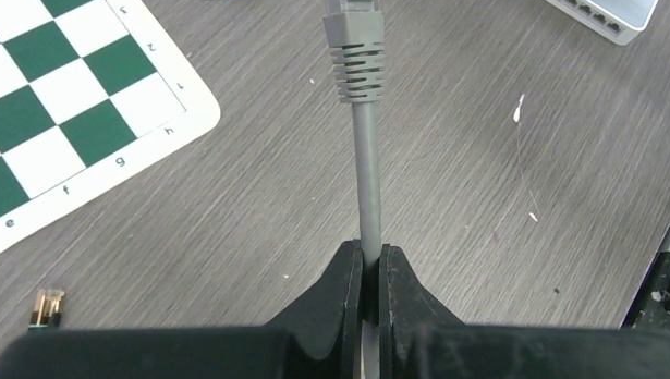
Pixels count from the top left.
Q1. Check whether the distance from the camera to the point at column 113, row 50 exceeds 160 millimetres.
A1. Yes

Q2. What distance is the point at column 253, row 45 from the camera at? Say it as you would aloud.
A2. Three hundred sixty-three millimetres

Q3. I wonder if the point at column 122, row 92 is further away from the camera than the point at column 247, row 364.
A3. Yes

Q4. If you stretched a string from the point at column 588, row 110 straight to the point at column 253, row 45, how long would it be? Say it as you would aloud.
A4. Two hundred seventy-five millimetres

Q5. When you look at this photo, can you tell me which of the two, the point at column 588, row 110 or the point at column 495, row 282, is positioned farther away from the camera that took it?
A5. The point at column 588, row 110

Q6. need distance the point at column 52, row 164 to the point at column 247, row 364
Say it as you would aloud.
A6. Three hundred thirty-seven millimetres

